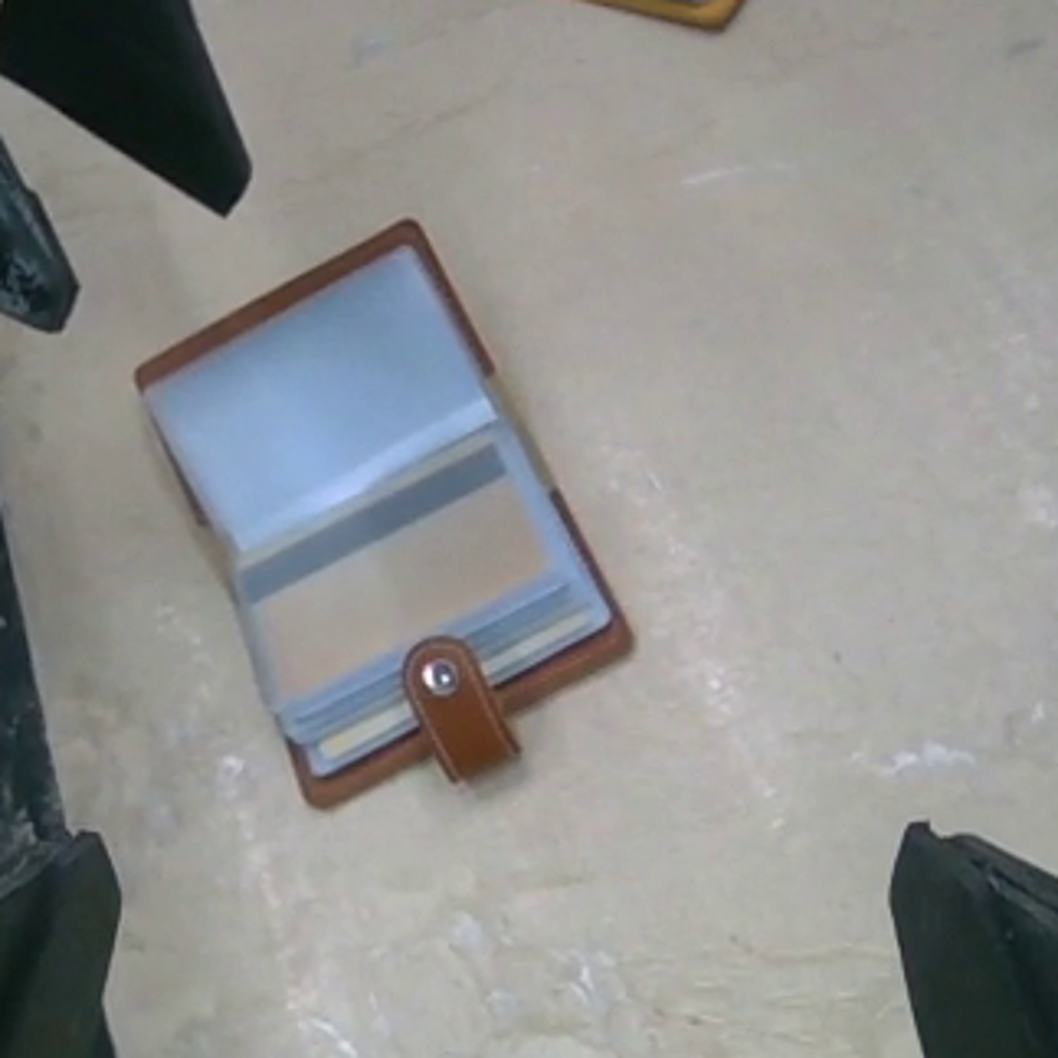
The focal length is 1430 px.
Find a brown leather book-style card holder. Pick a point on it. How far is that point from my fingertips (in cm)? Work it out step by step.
Where the fingertips would meet: at (500, 914), depth ~ 14.6 cm
Brown leather book-style card holder: at (378, 506), depth ~ 42.7 cm
Ahead = object depth - fingertip depth = 42.7 - 14.6 = 28.1 cm
Right of the fingertips ~ -4.1 cm
Down from the fingertips ~ -5.3 cm
Total distance = sqrt(ahead**2 + right**2 + down**2) = sqrt(28.1**2 + (-4.1)**2 + (-5.3)**2) = 28.9 cm
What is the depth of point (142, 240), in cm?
52.4
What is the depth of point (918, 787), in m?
0.36
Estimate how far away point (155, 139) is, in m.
0.37
